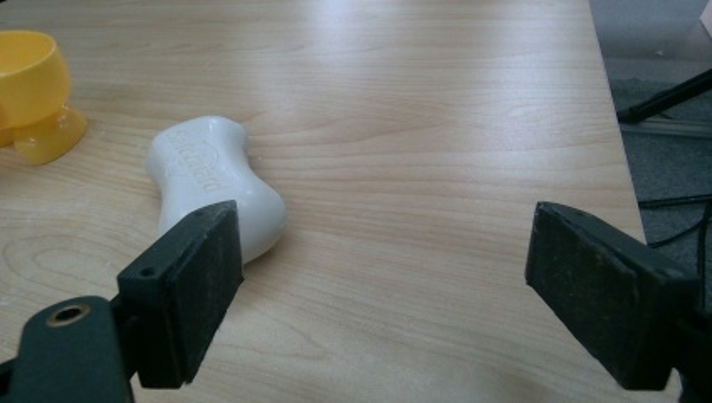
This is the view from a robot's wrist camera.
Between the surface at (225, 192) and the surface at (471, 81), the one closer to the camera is the surface at (225, 192).
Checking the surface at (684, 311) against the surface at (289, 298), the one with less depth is the surface at (684, 311).
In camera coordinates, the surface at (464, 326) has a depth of 121 mm.
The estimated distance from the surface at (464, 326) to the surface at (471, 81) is 161 mm.
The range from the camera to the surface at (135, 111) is 262 mm.
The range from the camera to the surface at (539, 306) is 123 mm.
